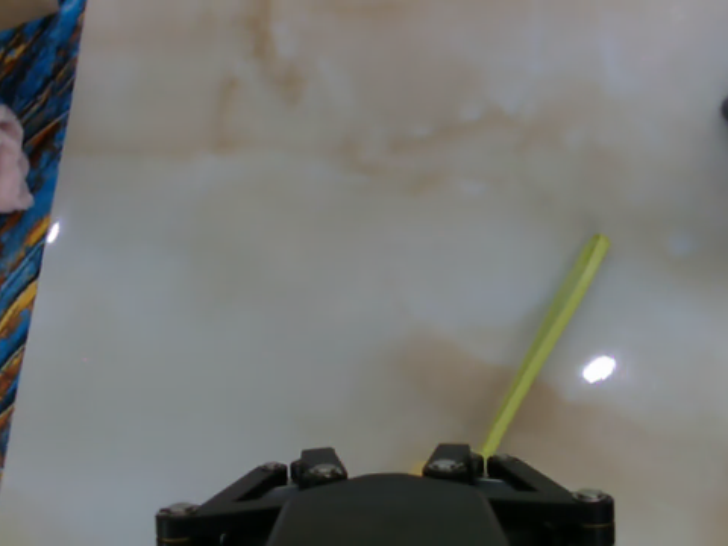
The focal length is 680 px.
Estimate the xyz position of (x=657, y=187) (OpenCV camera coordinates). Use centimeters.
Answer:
(13.8, -4.0, 31.9)

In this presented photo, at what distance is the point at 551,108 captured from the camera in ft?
1.05

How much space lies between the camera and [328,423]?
1.072 ft

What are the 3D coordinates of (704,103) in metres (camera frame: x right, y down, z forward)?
(0.160, -0.079, 0.318)

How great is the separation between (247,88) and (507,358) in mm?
176

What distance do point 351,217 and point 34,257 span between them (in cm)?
15.0

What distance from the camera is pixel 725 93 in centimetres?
31.7

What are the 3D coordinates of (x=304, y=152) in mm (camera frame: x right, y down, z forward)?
(-28, -57, 324)

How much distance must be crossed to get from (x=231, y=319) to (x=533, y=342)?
0.14 m

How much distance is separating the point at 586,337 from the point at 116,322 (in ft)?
0.73

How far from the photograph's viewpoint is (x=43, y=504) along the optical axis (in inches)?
13.09

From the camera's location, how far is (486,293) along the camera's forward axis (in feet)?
1.06

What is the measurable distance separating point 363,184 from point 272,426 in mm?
123

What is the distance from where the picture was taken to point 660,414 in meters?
0.32

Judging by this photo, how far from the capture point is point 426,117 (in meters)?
0.32

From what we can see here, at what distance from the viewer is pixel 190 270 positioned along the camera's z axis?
0.33 metres

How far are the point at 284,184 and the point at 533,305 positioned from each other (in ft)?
0.43

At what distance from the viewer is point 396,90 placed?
322 millimetres
